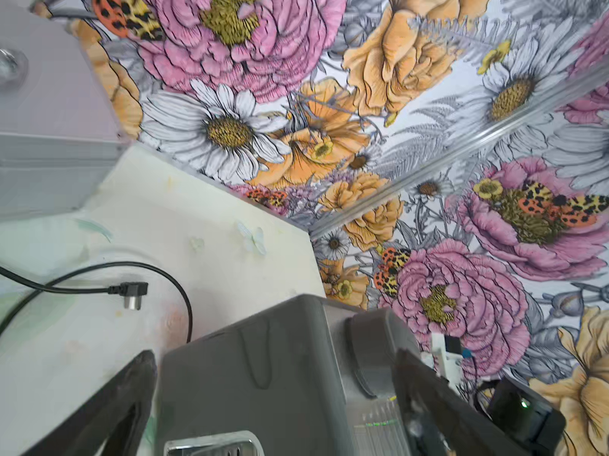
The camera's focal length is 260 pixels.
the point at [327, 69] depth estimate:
20.4 in.
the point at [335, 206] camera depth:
38.5 in.
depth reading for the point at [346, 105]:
23.8 in.
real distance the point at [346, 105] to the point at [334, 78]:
3.1 in.
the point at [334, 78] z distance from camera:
21.2 in.
